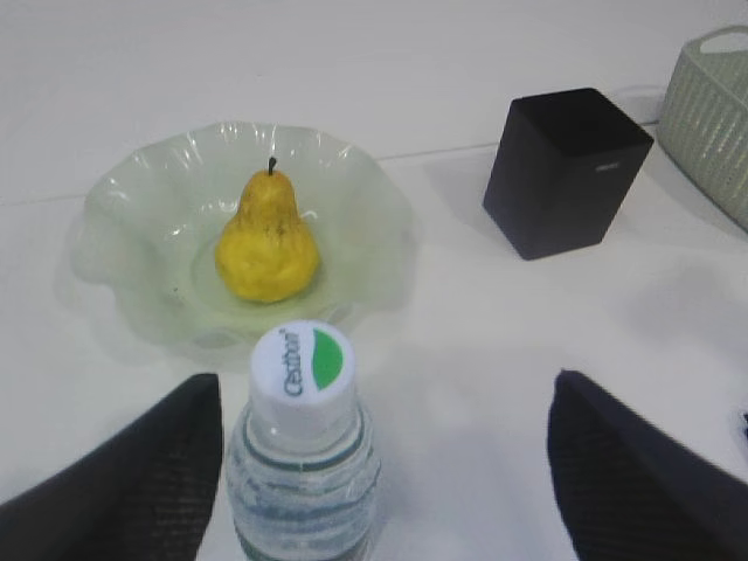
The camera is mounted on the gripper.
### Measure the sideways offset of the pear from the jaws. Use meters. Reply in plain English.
About 0.072 meters left.

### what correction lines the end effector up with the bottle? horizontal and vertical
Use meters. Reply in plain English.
I'd say 0.026 meters left and 0.054 meters down.

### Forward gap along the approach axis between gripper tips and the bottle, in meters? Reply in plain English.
Approx. 0.049 meters.

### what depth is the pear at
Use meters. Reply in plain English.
Roughly 0.362 meters.

